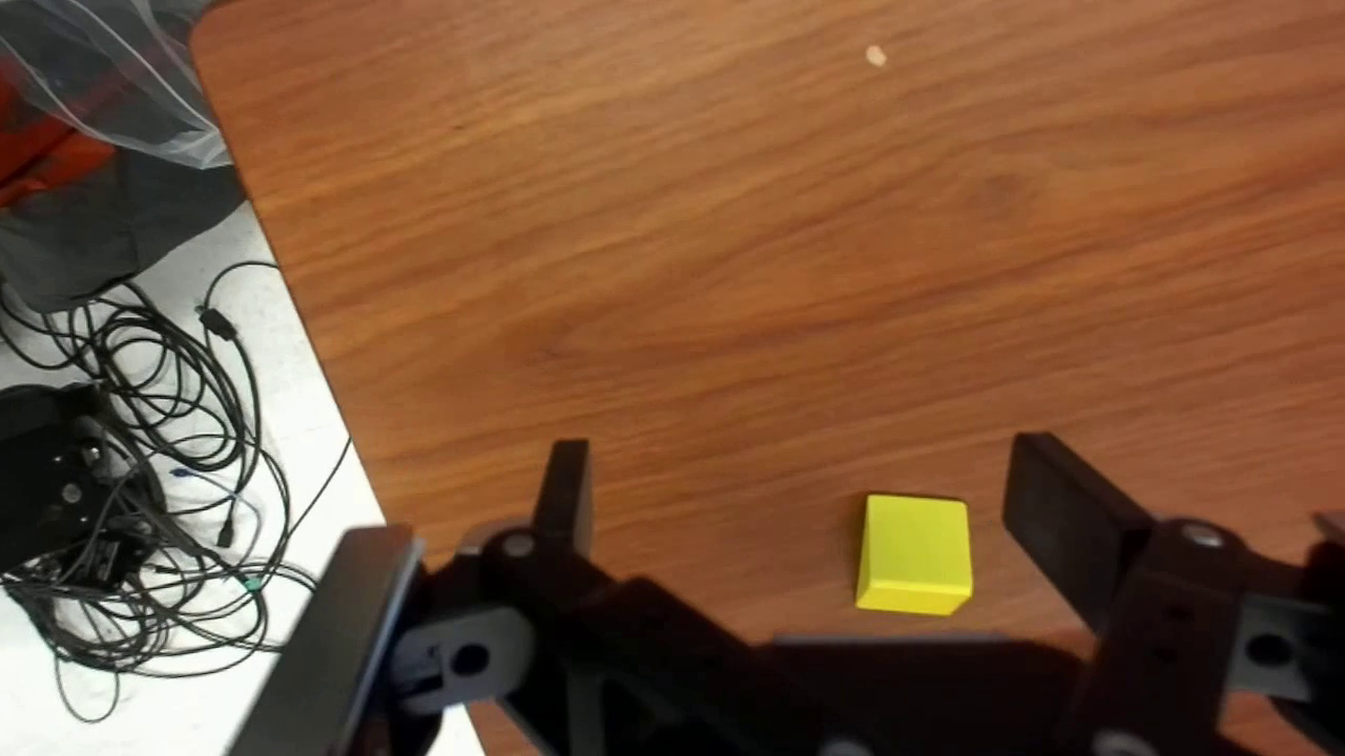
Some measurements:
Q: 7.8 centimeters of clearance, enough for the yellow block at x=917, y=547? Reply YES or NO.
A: YES
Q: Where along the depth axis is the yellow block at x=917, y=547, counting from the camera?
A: 24.2 centimeters
